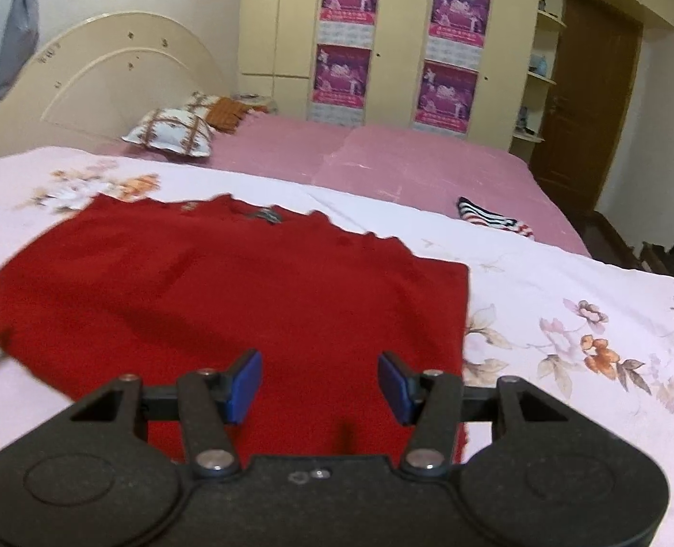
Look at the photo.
[INFO] less depth (the point at x=462, y=111 vs the sheet at x=570, y=293): The sheet at x=570, y=293.
[INFO] further back: the point at x=152, y=85 or the point at x=398, y=191: The point at x=152, y=85.
[INFO] less depth (the point at x=524, y=206 vs the point at x=562, y=163): The point at x=524, y=206.
[INFO] depth to the point at x=180, y=70: 5.3 feet.
